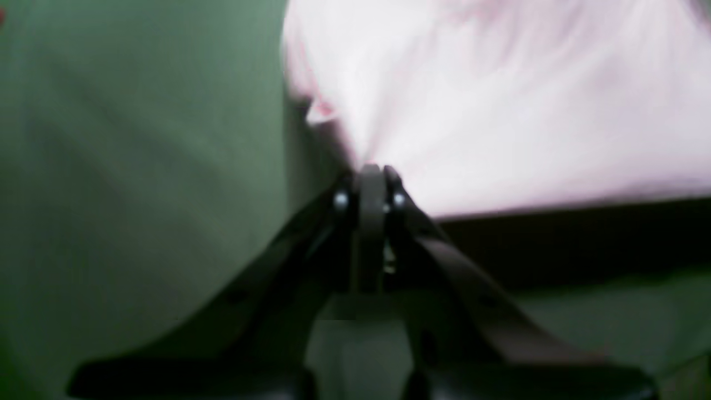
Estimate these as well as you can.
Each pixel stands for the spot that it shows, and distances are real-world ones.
1. What is the direct line distance between the spot at pixel <345, 383> and the spot at pixel <166, 198>? Roughly is fine. Write numbers in words.
twenty centimetres
2. From where the camera is, is the spot at pixel <145, 18> the more distant one compared to the spot at pixel <21, 275>?
yes
3. What's the camera's distance to the spot at pixel <166, 198>? Roughly is fine. Write numbers in words.
twenty-three centimetres
